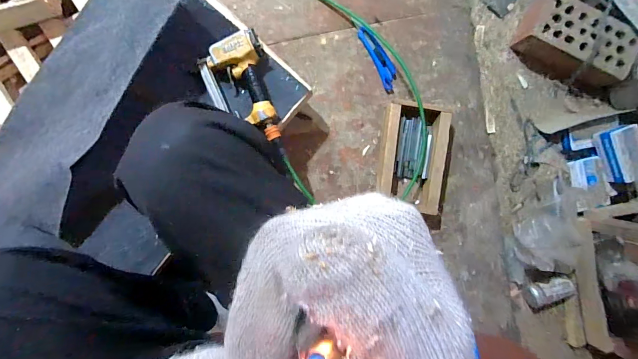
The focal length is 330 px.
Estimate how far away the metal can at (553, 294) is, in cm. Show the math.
Opposite edges: (525, 300), (574, 284)
Physical size across the view ≈ 12.5 cm
Size in the image = √((574 − 525)² + (300 − 284)²) = 52 px
Distance = focal length × physical size / size in the image = 330 × 12.5 / 52 = 79.3 cm
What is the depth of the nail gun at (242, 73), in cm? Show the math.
Opposite edges: (230, 34), (274, 142)
Physical size across the view ≈ 21.8 cm
Size in the image = √((274 − 230)² + (142 − 34)²) = 117 px
Distance = focal length × physical size / size in the image = 330 × 21.8 / 117 = 61.5 cm
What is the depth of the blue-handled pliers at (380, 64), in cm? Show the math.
Opposite edges: (360, 26), (393, 92)
Physical size across the view ≈ 17.1 cm
Size in the image = √((393 − 360)² + (92 − 26)²) = 74 px
Distance = focal length × physical size / size in the image = 330 × 17.1 / 74 = 76.3 cm
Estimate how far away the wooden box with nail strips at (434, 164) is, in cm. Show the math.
Opposite edges: (434, 105), (419, 211)
Physical size across the view ≈ 24.2 cm
Size in the image = √((434 − 419)² + (211 − 105)²) = 107 px
Distance = focal length × physical size / size in the image = 330 × 24.2 / 107 = 74.6 cm
